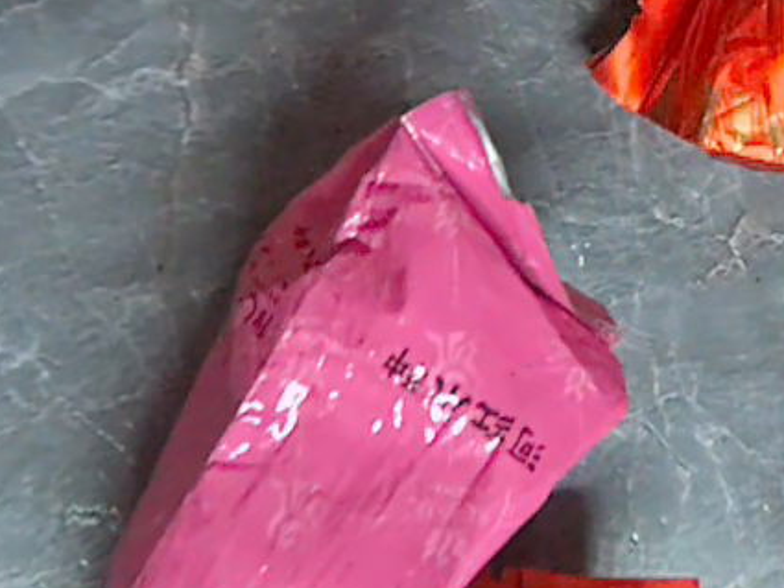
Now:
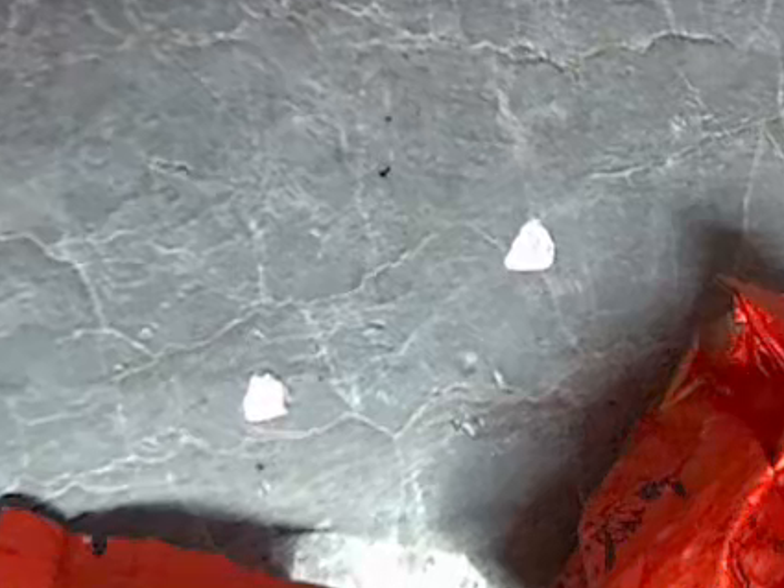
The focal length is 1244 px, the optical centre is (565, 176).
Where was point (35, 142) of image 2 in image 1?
out of view
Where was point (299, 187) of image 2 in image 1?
hidden
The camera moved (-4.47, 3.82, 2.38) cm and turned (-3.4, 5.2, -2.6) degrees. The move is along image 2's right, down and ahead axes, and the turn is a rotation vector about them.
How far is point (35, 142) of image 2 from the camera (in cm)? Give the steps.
Match in image 1: out of view, so can't triangulate
Estimated depth ~ 17.2 cm
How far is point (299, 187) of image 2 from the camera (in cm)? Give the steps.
Match in image 1: hidden, so can't triangulate
Estimated depth ~ 18.9 cm
